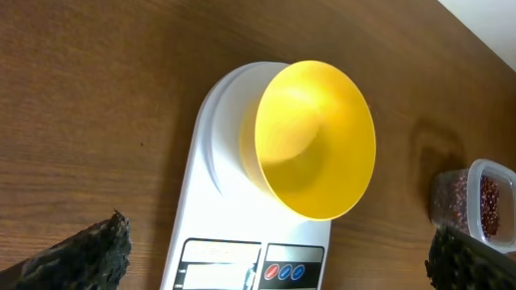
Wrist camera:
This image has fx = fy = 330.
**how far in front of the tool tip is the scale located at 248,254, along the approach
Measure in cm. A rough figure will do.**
12 cm.

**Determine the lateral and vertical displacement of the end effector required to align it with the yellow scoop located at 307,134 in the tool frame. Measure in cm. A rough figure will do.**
It's 2 cm right and 6 cm down.

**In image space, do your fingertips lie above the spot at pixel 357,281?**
Yes.

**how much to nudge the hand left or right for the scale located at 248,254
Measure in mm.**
Something like 30 mm left.

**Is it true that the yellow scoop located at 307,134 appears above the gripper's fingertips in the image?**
Yes.

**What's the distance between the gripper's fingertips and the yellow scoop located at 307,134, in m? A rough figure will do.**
The gap is 0.20 m.

